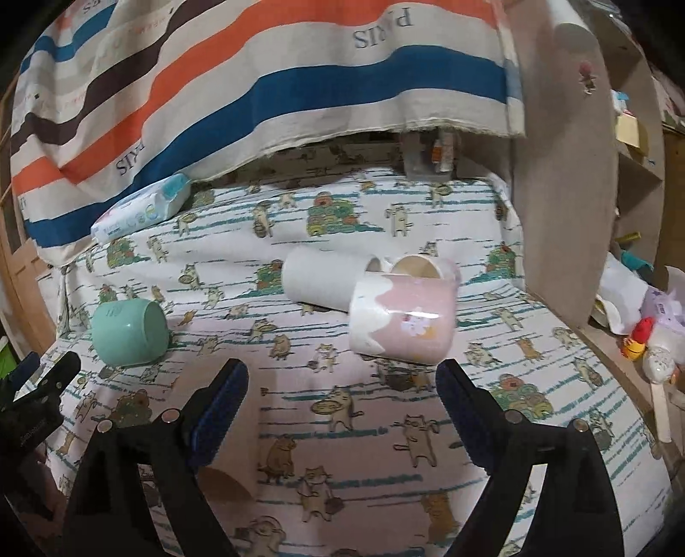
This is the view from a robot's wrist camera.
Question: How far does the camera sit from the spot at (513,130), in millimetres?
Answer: Roughly 263 mm.

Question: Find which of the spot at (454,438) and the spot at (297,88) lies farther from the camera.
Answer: My answer is the spot at (297,88).

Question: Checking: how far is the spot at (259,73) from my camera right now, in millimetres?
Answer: The spot at (259,73) sits about 241 mm away.

